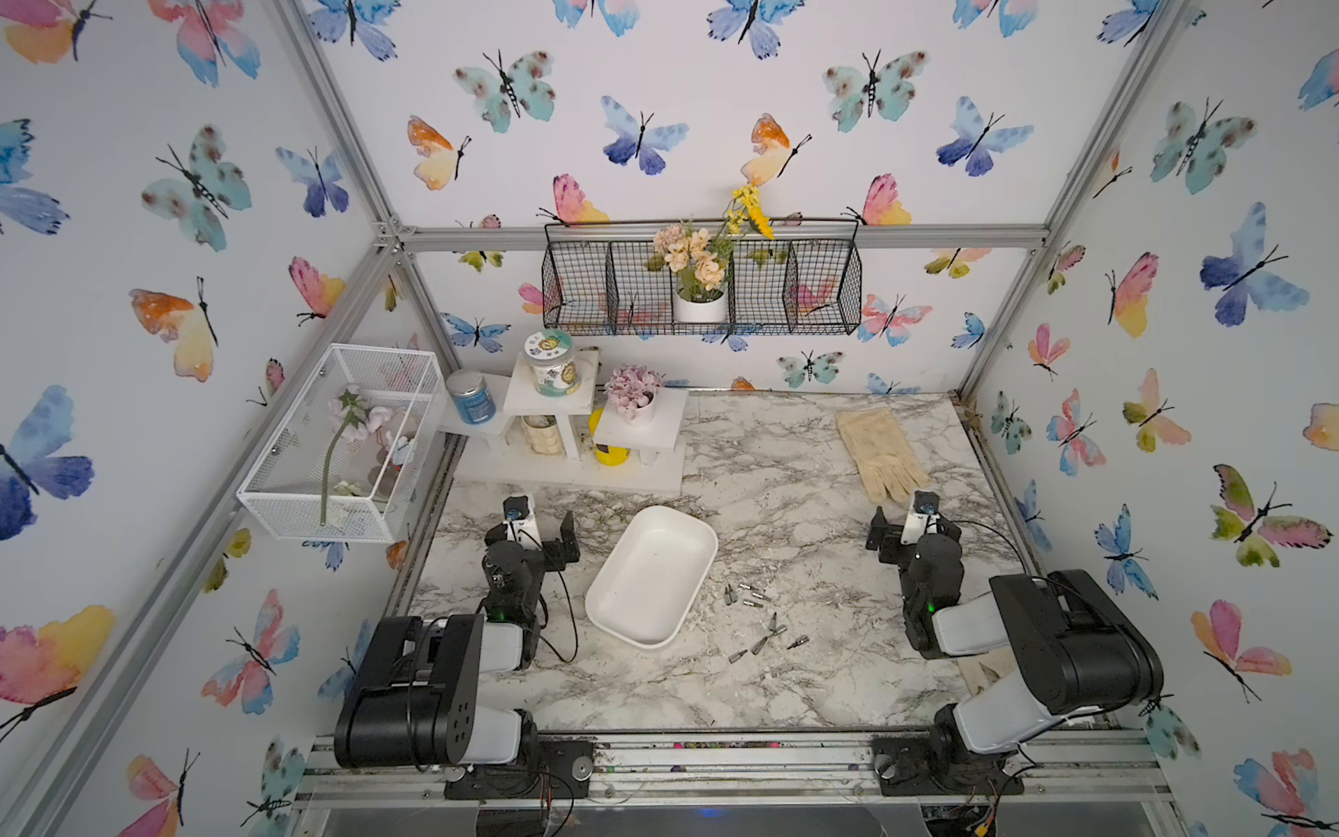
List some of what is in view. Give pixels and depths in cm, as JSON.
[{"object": "pink flower pot", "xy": [632, 389], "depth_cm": 88.3}, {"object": "white stepped display shelf", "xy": [576, 439], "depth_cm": 104.8}, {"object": "artificial flower stem", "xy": [356, 420], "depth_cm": 76.0}, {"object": "blue tin can", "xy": [475, 402], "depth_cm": 92.6}, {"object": "white pot with flowers", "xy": [699, 257], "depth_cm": 82.7}, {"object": "beige work glove", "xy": [885, 465], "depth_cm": 109.3}]
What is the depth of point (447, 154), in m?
0.863
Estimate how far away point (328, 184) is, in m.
0.816
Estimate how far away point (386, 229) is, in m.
0.919
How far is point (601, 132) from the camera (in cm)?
84.2
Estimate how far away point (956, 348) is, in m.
1.163
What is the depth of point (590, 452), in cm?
109.9
